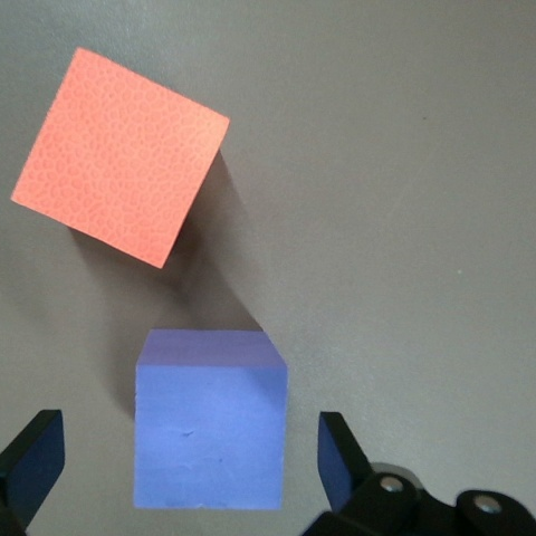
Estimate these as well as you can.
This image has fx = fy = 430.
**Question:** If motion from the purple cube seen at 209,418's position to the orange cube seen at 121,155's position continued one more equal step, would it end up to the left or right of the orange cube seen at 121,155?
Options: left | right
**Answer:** left

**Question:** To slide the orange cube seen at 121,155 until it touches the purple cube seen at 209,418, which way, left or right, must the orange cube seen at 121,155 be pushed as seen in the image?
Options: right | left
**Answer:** right

